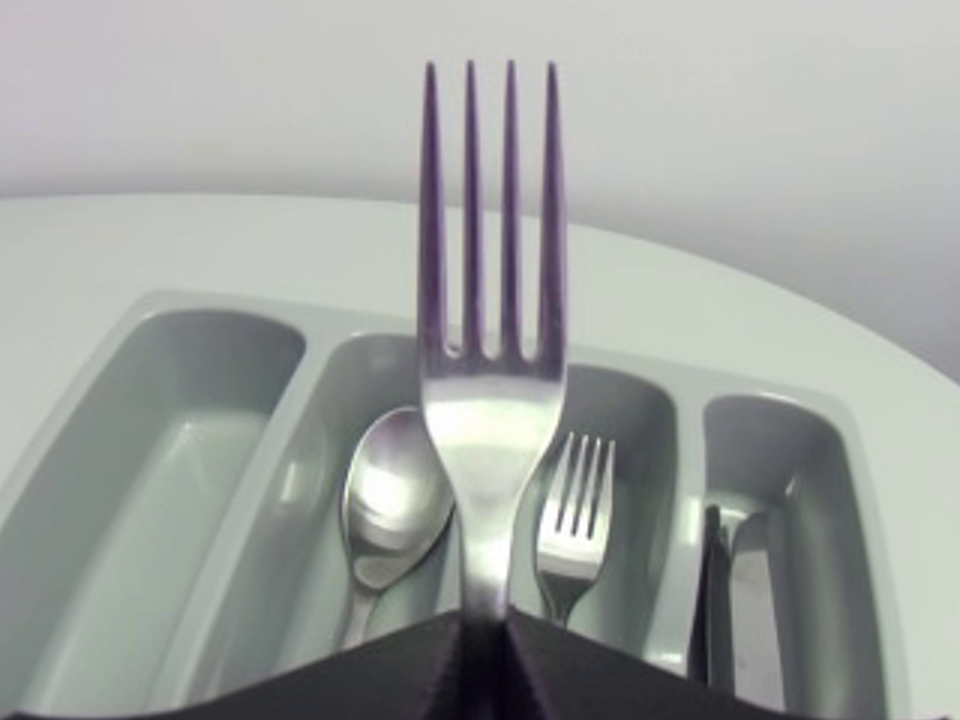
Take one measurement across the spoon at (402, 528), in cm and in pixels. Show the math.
Real size ≈ 3.5 cm
Opposite edges: (343, 528), (442, 528)
Size in the image = 442 - 343 = 99 px
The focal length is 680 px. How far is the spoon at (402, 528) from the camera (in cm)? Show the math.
Depth = focal length * real size / size in the image = 680 * 3.5 / 99 = 24.0 cm
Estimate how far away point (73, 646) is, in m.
0.203
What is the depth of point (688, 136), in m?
0.391
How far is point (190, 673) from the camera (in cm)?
15.4
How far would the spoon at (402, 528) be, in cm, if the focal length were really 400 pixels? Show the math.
Depth = focal length * real size / size in the image = 400 * 3.5 / 99 = 14.1 cm
